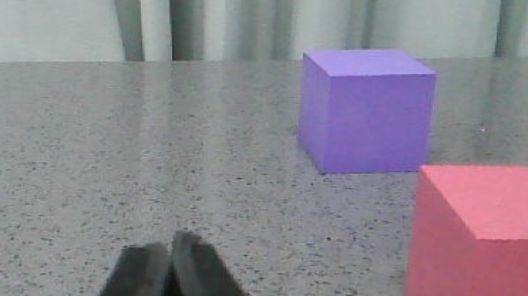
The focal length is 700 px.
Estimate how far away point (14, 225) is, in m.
0.349
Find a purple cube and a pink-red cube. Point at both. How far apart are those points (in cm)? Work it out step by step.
Purple cube: pixel (365, 108), depth ~ 39.4 cm
Pink-red cube: pixel (517, 275), depth ~ 21.9 cm
Difference across the image ~ 5.7 cm
Depth difference = 39.4 - 21.9 = 17.5 cm
Distance = sqrt(difference across the image**2 + depth difference**2) = sqrt(5.7**2 + 17.5**2) = 18.4 cm
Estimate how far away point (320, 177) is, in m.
0.403
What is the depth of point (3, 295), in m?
0.291
